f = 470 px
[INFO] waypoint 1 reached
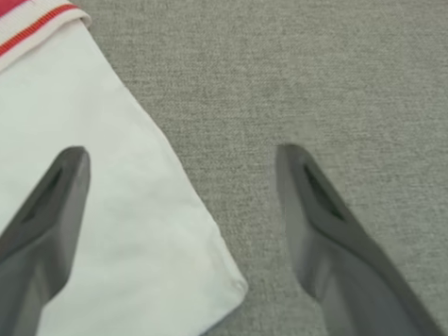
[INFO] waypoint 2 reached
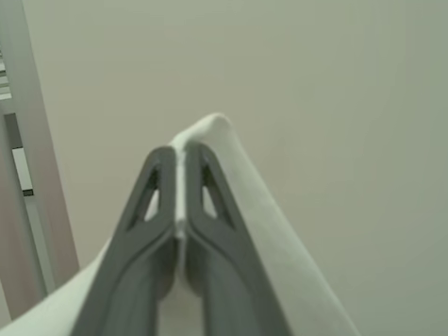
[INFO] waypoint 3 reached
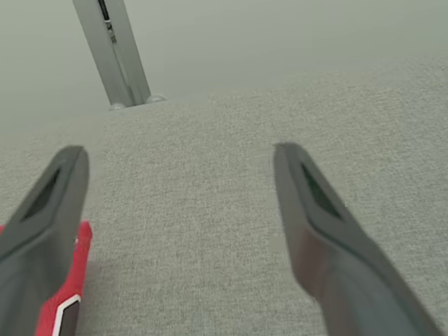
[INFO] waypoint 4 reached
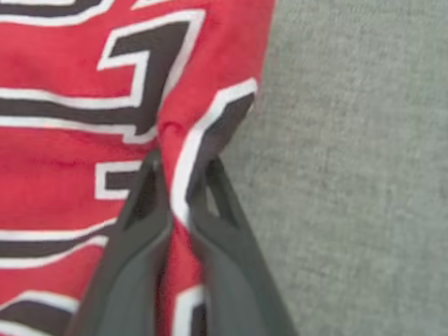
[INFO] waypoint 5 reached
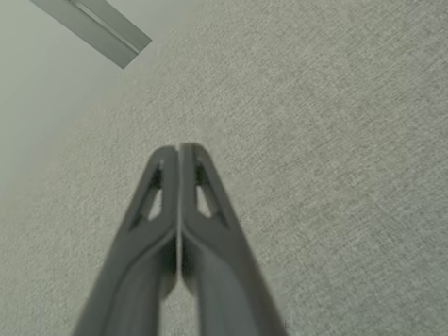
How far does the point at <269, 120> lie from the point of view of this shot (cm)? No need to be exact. 26 cm
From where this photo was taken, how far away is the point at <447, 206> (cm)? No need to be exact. 18 cm
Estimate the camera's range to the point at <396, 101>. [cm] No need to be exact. 21 cm
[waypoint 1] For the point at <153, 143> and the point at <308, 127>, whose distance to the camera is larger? the point at <308, 127>
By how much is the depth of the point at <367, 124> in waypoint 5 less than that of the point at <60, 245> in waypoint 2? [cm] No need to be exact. 24 cm
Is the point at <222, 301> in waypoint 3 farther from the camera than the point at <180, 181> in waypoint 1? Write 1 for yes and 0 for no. 1
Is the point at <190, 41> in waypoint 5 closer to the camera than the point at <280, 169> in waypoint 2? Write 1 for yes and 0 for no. 1
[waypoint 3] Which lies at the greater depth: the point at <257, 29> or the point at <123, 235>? the point at <257, 29>
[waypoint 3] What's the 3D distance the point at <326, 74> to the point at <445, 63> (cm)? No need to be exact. 10 cm
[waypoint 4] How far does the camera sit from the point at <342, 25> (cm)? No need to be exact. 15 cm
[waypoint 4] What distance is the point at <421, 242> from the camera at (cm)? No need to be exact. 11 cm
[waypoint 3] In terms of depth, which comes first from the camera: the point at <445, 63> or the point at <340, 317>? the point at <340, 317>
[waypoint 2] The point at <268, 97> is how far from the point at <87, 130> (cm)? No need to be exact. 17 cm
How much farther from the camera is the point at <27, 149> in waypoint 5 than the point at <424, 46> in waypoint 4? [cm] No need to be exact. 73 cm
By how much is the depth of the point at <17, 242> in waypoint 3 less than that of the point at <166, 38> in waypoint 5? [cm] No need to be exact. 35 cm
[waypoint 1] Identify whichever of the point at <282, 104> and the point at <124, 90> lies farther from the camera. the point at <282, 104>
